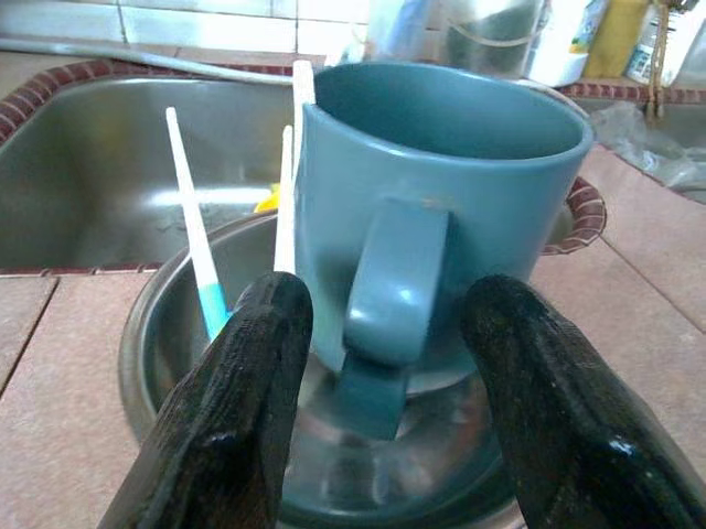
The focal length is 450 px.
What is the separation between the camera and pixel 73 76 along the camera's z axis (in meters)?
0.41

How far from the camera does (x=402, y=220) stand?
9.9 centimetres

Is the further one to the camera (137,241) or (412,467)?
(137,241)

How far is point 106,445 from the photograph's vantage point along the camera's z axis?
140 mm

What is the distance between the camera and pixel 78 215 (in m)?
0.40

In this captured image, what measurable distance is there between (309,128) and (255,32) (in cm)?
48.7

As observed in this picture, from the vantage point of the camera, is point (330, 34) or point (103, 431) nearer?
point (103, 431)

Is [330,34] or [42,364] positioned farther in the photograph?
[330,34]

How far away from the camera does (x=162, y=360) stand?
5.49 inches

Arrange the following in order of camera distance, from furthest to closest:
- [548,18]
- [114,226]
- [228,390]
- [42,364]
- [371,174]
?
[548,18], [114,226], [42,364], [371,174], [228,390]

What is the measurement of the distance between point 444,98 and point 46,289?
183mm

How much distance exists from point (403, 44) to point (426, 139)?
38.8cm

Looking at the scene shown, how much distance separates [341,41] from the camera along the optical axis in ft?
1.78

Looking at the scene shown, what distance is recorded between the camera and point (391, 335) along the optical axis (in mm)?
83

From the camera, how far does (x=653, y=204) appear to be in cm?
31.5

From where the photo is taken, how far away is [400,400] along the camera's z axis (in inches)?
4.00

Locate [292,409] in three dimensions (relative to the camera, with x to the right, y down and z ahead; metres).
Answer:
(-0.013, 0.029, 0.087)

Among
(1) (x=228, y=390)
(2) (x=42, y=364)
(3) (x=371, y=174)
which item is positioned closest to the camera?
(1) (x=228, y=390)

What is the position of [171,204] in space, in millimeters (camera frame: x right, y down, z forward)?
(-210, -64, 497)

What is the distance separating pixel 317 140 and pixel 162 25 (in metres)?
0.50

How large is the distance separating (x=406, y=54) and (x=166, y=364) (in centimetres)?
47.3

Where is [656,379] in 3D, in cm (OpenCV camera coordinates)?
(12.6, 5.0, 18.5)

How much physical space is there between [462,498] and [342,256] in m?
0.08
